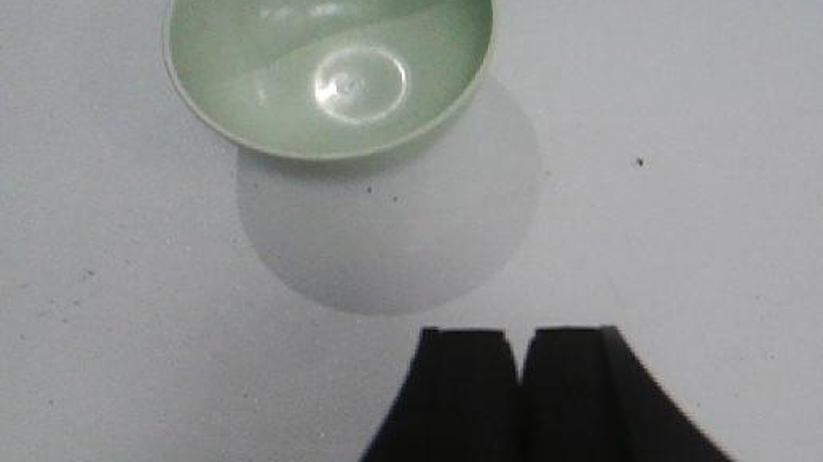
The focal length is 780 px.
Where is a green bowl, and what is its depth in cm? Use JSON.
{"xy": [330, 27], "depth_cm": 40.1}
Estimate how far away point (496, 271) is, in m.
0.344
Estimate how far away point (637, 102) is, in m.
0.386
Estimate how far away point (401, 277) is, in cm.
34.1
